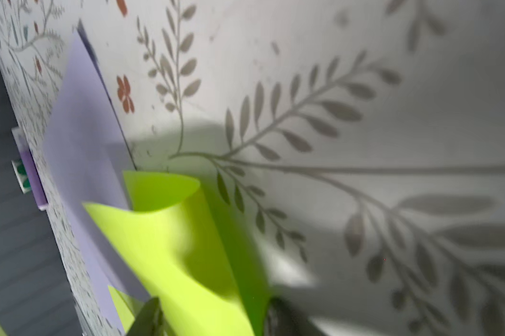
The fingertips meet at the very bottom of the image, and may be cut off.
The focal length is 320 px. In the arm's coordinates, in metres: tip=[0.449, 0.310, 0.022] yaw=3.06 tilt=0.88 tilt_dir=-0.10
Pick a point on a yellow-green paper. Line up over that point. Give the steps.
Yellow-green paper: at (165, 236)
Where the gripper would land: (237, 300)
Gap right in the image ≈ -0.029 m
Gap up in the image ≈ 0.009 m
Image right, in the arm's axes = (cos(yaw), sin(yaw)) = (cos(3.06), sin(3.06)) = (-0.997, 0.082)
Image up, in the arm's axes = (-sin(yaw), cos(yaw)) = (-0.082, -0.997)
Move = gap right × image right + gap up × image up = -0.029 × (-0.997, 0.082) + 0.009 × (-0.082, -0.997) = (0.028, -0.011) m
Goal = tip + move = (0.449, 0.310) + (0.028, -0.011) = (0.477, 0.299) m
Distance to move = √(0.028² + (-0.011)²) = 0.030 m
Lined up already (within 0.02 m)? 0.030 ≥ 0.02, so no
